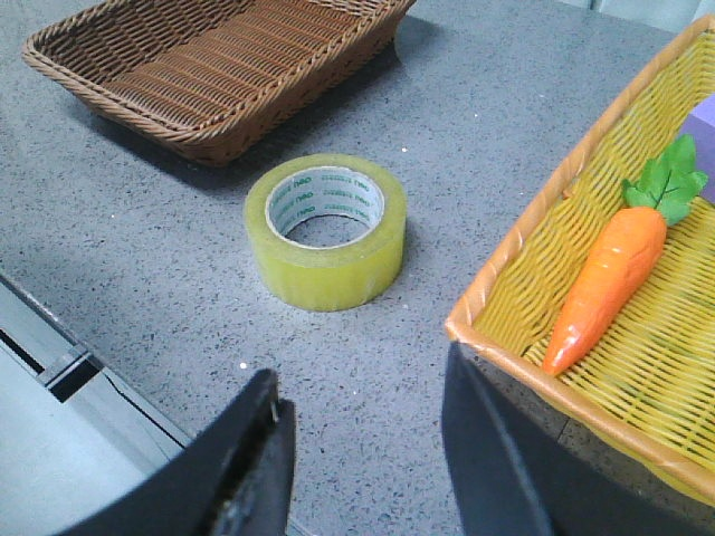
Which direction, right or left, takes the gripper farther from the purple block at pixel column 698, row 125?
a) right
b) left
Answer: b) left
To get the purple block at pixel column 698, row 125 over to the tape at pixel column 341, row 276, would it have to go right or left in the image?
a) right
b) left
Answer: b) left
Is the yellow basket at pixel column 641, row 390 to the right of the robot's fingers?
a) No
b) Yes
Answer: b) Yes
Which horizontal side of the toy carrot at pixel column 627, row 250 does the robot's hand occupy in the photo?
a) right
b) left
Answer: b) left
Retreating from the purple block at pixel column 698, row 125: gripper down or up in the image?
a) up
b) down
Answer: b) down
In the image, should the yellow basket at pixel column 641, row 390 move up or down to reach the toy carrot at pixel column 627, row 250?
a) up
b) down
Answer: a) up
